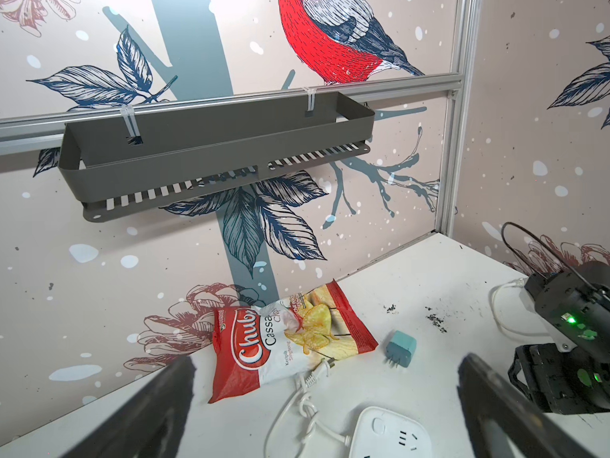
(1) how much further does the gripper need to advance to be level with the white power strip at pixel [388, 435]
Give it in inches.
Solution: 5.2 in
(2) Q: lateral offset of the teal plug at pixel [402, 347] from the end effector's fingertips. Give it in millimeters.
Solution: Right: 141 mm
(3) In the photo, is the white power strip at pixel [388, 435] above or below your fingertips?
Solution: Below
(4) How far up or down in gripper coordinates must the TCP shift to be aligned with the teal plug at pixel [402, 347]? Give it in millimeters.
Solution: Down: 324 mm
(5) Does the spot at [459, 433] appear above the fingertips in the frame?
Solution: No
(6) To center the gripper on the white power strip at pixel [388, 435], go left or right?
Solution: Right
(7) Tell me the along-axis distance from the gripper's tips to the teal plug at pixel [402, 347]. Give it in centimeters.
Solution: 26.2 cm
